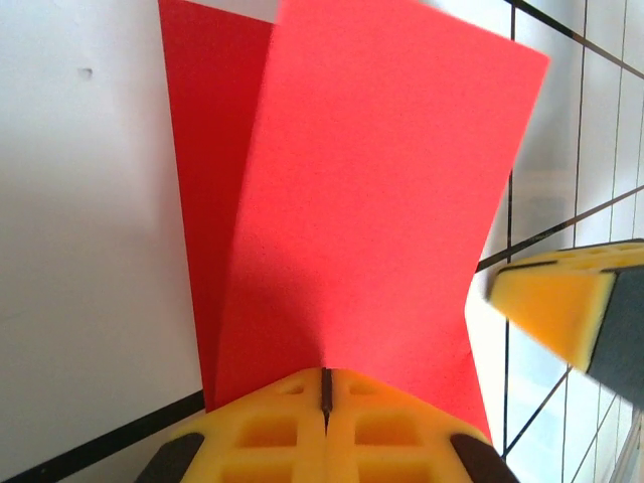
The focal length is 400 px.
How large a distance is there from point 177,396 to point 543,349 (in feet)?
0.624

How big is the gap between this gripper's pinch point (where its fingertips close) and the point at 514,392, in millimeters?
121

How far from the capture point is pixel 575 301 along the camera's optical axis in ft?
0.435

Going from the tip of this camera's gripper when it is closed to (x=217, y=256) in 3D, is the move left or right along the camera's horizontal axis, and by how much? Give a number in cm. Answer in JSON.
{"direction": "left", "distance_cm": 1.9}

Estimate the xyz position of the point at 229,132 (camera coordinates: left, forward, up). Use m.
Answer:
(0.015, 0.066, 0.019)

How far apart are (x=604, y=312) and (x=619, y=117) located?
7.53 inches

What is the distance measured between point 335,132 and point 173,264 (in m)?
0.040

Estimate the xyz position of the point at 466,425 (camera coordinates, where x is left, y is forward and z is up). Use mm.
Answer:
(-25, 67, -31)

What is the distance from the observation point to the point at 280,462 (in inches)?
2.28

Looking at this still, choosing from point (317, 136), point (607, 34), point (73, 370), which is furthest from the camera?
point (607, 34)

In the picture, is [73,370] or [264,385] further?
[264,385]

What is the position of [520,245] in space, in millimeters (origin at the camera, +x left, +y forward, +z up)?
(-81, 161, 0)

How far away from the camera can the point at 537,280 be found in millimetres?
141

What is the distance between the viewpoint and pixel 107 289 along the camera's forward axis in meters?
0.056

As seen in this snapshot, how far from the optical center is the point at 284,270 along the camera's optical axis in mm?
78

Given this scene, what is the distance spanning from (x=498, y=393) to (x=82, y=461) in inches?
6.03

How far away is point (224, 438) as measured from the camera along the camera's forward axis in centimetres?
6.3

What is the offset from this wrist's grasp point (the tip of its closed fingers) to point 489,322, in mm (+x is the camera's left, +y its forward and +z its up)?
(-62, 54, 5)

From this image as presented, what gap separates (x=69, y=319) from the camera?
54 millimetres

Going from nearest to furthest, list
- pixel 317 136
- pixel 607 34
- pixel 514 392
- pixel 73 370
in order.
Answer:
pixel 73 370 < pixel 317 136 < pixel 514 392 < pixel 607 34

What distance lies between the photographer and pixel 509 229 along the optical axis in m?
0.151

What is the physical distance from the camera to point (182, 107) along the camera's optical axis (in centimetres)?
6.1

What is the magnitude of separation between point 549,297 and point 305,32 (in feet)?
0.397

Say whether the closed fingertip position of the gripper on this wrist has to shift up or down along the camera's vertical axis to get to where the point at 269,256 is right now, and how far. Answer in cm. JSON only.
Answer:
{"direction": "up", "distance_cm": 3.2}

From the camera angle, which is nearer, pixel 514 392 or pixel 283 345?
pixel 283 345

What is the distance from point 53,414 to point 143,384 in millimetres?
12
